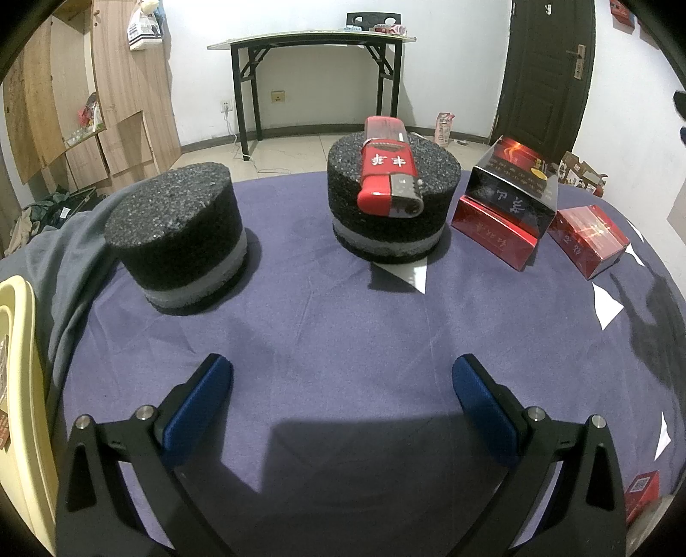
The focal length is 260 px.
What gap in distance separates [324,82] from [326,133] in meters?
0.39

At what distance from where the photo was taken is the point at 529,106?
117.6 cm

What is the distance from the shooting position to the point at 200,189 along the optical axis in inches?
4.02

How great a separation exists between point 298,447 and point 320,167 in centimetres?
133.6

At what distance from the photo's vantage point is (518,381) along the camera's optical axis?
0.10 meters

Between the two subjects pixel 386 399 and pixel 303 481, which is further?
pixel 386 399

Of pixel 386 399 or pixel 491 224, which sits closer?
pixel 386 399

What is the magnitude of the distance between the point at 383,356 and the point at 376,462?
0.155 ft

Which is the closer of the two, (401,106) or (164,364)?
(164,364)

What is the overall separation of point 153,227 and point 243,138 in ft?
4.79

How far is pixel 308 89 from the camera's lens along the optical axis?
1.40m

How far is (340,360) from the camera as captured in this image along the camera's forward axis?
0.11 metres

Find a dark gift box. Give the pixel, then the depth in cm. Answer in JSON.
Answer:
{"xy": [515, 184], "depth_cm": 12.2}

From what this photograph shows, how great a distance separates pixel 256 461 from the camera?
0.08 meters

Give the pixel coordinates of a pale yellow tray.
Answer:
(22, 386)

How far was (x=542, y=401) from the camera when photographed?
9.4 centimetres

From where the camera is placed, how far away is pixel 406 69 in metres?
1.35

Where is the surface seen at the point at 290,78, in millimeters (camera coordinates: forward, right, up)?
(1326, -314, 1324)

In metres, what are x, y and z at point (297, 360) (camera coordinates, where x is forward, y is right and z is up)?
(0.112, -0.018, -0.035)

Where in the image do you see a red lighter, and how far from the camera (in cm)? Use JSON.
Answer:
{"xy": [388, 176], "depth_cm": 9.2}

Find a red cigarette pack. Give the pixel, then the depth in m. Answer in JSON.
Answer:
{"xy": [493, 232], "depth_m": 0.145}

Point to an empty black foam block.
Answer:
(180, 240)
